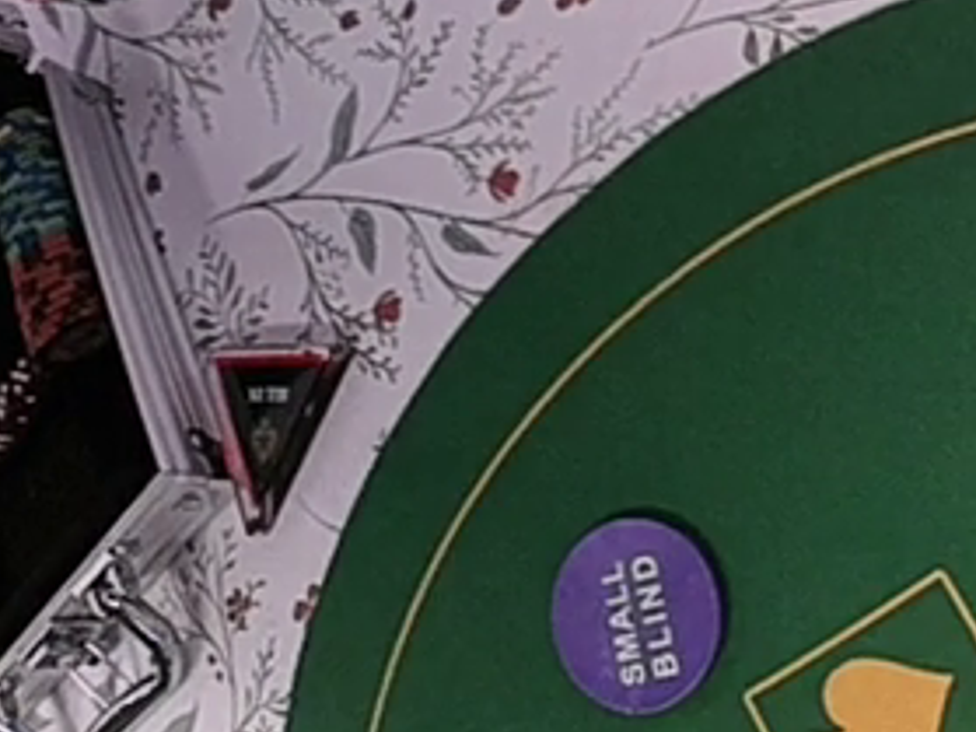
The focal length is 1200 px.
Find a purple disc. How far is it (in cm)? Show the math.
Position in the image: (638, 614)
Edge pixels: (638, 520), (638, 712)
Size in the image = 712 − 520 = 192 px
Actual size ≈ 4.6 cm
Depth = focal length × actual size / size in the image = 1200 × 4.6 / 192 = 28.8 cm
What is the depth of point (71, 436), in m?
0.403
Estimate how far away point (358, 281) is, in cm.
35.8
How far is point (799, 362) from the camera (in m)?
0.269
